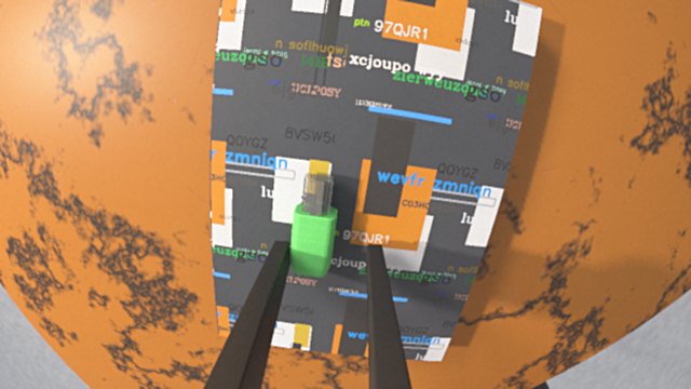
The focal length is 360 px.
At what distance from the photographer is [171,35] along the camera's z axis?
14.6 centimetres

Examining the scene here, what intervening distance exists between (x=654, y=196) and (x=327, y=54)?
0.217m

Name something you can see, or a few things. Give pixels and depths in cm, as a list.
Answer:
- plug (313,227): 14.6 cm
- book (384,144): 14.6 cm

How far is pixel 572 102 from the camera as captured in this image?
154mm

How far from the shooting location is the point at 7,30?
13.8 centimetres

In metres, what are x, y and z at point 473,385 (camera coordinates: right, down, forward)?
(0.095, 0.142, 0.230)

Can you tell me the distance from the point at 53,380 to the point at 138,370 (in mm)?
2531

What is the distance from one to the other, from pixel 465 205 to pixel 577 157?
7.5 centimetres

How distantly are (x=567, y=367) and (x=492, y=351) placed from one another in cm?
8.4

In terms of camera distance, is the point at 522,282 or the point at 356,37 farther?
the point at 522,282

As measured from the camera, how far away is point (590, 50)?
0.470 feet

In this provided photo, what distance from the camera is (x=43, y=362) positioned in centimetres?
155.0

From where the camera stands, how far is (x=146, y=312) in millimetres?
210

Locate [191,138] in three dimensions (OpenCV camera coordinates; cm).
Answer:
(-7.6, -2.8, 16.6)

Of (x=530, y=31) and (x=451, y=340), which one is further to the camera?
(x=451, y=340)

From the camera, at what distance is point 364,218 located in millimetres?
159

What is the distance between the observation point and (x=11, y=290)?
21.5 centimetres

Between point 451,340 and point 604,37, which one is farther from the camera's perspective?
point 451,340
